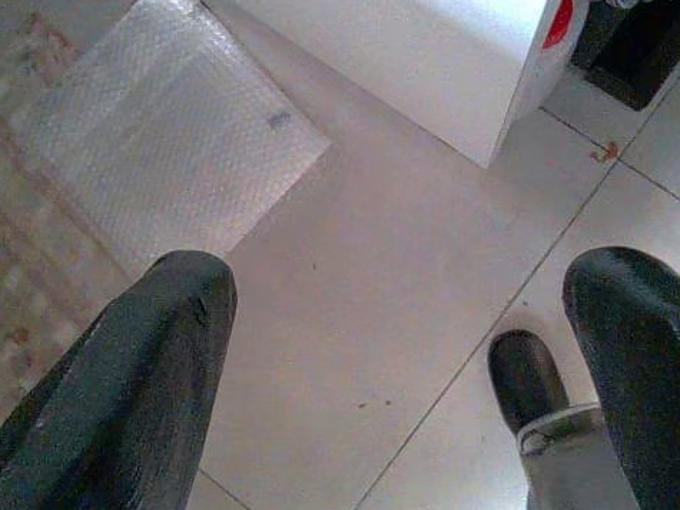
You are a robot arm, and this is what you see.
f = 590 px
distance between the surface at (126, 304) and the surface at (211, 16): 0.689 m.
the surface at (126, 304) vs the surface at (188, 171) nearer: The surface at (126, 304).
range to the surface at (345, 489): 0.673 m.
the surface at (211, 16) distance from viewpoint: 0.692 m.
the surface at (60, 131) depth (from camera): 0.748 m.
the surface at (559, 122) depth: 0.615 m.
